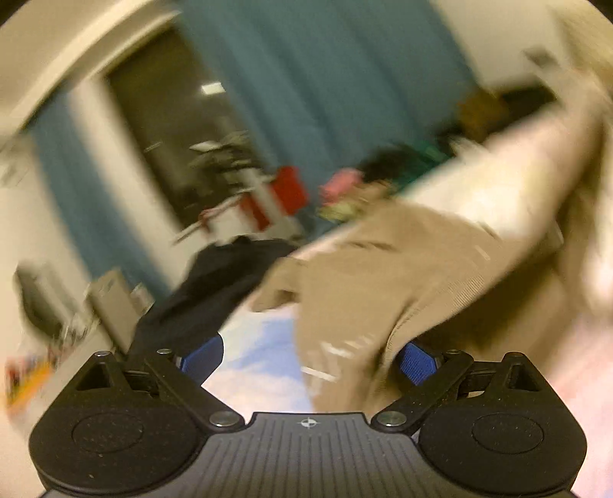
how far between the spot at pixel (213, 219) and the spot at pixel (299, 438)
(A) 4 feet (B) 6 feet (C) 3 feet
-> B
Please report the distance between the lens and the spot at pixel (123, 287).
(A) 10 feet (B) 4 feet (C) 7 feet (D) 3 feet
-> B
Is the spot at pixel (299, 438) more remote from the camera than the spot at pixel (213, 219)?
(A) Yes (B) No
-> B
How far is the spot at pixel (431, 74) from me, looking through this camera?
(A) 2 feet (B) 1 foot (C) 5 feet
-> C
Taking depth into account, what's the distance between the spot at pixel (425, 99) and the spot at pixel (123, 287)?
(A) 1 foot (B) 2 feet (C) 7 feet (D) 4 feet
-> C
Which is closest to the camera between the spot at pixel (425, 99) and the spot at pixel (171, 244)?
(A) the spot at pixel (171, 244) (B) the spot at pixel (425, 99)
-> B
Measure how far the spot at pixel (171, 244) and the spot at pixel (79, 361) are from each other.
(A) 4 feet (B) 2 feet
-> A
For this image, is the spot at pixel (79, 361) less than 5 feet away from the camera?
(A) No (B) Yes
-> B
